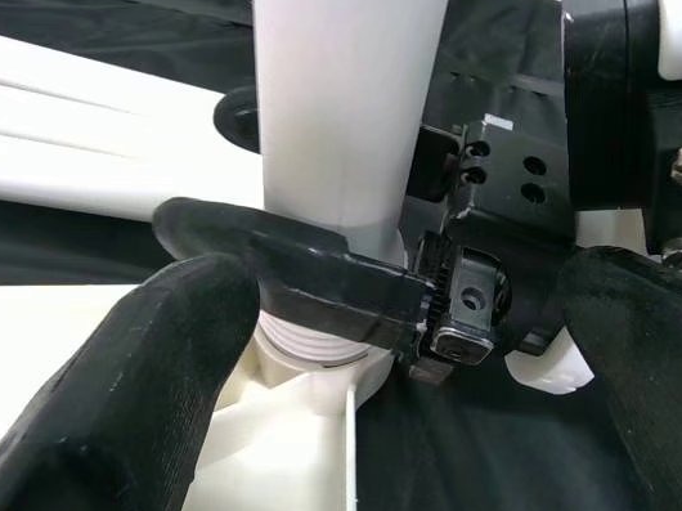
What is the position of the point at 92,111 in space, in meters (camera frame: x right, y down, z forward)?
(-0.123, -0.072, 0.261)

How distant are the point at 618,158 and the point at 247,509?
14.5 centimetres

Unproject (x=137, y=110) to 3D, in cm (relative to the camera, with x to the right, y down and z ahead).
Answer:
(-10.2, -7.3, 26.3)

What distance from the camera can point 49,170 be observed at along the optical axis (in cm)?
22.6

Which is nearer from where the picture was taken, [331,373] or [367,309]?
[367,309]

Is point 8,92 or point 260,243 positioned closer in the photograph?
point 260,243

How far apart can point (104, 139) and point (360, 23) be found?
7.47 inches

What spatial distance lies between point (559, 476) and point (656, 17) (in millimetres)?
153

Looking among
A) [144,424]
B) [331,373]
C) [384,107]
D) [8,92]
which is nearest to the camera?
[144,424]

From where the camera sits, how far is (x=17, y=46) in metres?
0.30

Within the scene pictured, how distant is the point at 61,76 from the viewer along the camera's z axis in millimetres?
280

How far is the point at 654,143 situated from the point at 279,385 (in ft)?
0.44

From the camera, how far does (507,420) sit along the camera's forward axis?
193 mm

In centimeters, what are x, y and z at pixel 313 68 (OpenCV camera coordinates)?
(-0.6, -3.8, 10.5)

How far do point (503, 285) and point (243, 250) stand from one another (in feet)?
0.21

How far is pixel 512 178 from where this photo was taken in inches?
5.09

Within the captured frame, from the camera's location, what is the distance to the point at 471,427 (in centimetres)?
19.1

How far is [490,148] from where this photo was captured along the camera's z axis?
13.5 centimetres

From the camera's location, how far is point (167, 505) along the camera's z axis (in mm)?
69

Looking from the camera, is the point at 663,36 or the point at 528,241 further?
the point at 528,241

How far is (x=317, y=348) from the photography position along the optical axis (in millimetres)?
163

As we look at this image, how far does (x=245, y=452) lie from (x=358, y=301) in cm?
8.5

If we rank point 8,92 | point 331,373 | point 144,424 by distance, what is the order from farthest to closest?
point 8,92
point 331,373
point 144,424
